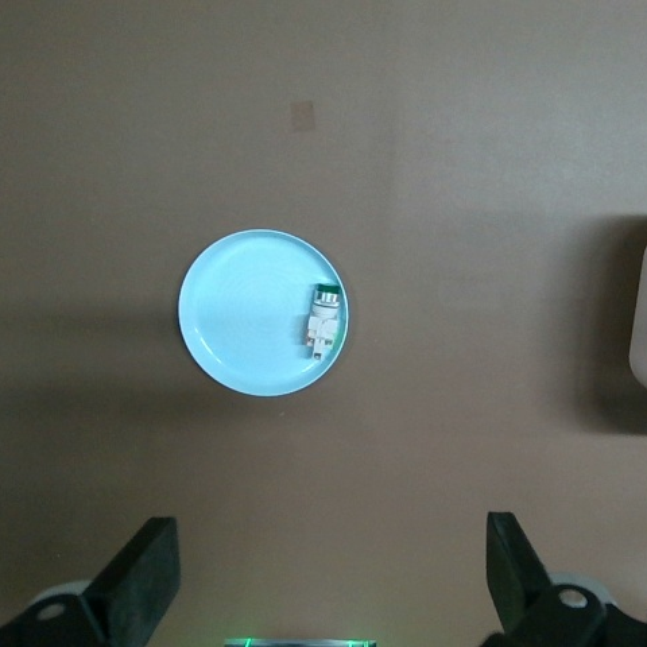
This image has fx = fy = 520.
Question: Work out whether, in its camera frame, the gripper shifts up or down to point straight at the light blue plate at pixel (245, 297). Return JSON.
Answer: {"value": "up"}

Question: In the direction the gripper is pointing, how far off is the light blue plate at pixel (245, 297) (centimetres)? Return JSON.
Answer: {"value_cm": 42.3}

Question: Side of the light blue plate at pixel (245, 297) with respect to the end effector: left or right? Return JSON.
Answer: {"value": "left"}

